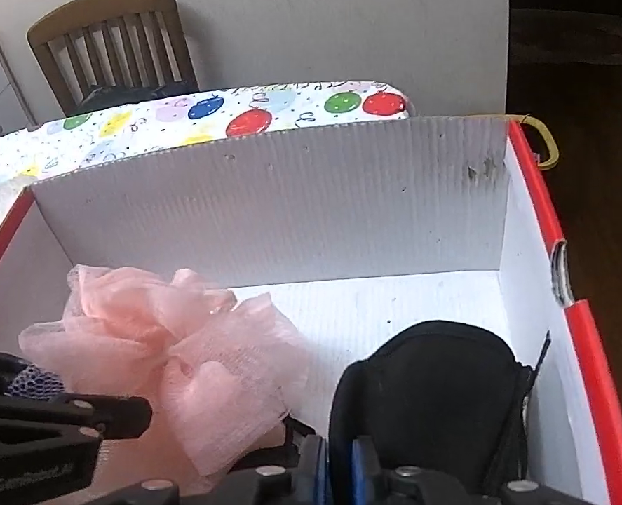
The camera is separated from pixel column 585, row 82 by 189.2 cm.
From where the picture was taken, pixel column 484, row 268 is about 30.5 cm away.
Of pixel column 395, row 146 and pixel column 310, row 31, the one with the larger depth is pixel column 310, row 31.
The camera is separated from pixel column 538, row 421 by 18.0 cm.
